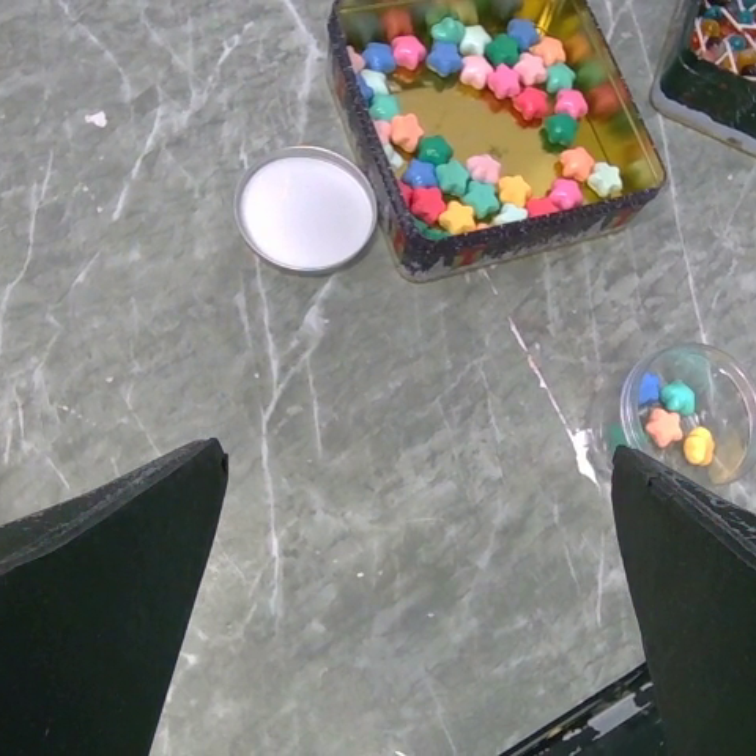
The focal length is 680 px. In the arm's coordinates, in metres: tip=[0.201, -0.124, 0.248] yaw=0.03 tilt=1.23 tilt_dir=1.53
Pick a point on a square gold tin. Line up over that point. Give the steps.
Square gold tin: pixel (460, 114)
Spot straight below the gripper: (339, 552)
Gap right in the picture ≈ 0.063 m
Gap up in the picture ≈ 0.290 m
Picture right, in the arm's axes = (cos(yaw), sin(yaw)) = (cos(0.03), sin(0.03)) = (1.000, 0.030)
Picture up, in the arm's axes = (-sin(yaw), cos(yaw)) = (-0.030, 1.000)
Move = gap right * picture right + gap up * picture up = 0.063 * (1.000, 0.030) + 0.290 * (-0.030, 1.000) = (0.054, 0.292) m
New position = tip + move = (0.201, -0.124) + (0.054, 0.292) = (0.255, 0.168) m
Distance to move = sqrt(0.054^2 + 0.292^2) = 0.297 m
Lined up to begin with (within 0.02 m)? 0.297 >= 0.02, so no
